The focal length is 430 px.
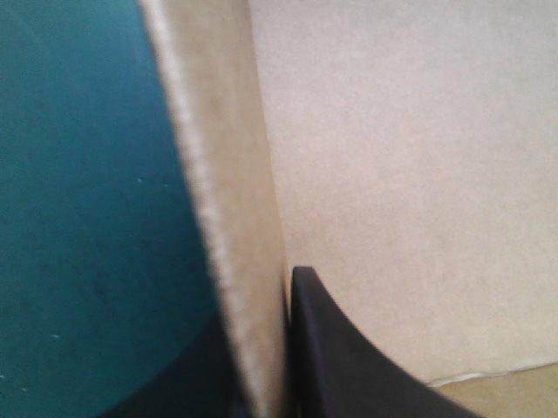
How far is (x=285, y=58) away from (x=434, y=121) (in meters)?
0.06

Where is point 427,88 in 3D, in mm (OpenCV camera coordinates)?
(57, -37, 163)

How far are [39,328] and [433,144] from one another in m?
0.17

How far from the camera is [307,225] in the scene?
0.539 feet

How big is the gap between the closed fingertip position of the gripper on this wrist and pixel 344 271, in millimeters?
56

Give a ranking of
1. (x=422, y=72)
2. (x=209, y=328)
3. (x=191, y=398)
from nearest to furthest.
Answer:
(x=191, y=398) < (x=209, y=328) < (x=422, y=72)

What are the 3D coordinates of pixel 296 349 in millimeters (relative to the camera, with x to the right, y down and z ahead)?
(5, 38, 101)

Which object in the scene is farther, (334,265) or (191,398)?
(334,265)

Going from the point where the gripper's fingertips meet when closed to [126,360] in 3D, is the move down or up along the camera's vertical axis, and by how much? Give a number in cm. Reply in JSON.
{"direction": "down", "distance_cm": 3.7}

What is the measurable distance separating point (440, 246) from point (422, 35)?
80 millimetres

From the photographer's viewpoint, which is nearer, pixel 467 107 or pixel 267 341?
pixel 267 341

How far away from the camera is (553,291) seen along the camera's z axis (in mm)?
181

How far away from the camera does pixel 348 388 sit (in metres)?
0.07

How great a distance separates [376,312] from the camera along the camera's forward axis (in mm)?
175

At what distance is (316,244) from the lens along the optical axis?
0.546 feet

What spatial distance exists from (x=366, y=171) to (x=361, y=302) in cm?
5.3

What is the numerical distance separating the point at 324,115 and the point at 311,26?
0.03 metres

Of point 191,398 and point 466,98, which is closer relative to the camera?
point 191,398

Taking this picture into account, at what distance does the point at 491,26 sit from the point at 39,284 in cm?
19.3

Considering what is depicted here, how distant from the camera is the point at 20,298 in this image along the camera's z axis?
163mm

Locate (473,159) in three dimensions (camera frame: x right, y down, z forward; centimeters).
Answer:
(7.7, -1.1, 16.8)

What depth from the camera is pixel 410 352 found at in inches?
7.09

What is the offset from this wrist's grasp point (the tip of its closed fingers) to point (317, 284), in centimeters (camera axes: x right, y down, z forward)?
(0.9, -0.8, -1.5)

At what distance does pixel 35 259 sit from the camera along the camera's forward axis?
16.2 centimetres

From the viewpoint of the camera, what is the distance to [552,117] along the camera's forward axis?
0.17m

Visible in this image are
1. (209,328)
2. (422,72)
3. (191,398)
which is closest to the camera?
(191,398)

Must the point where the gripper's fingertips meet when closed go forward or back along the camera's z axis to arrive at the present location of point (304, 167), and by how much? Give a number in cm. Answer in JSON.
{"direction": "forward", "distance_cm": 4.0}
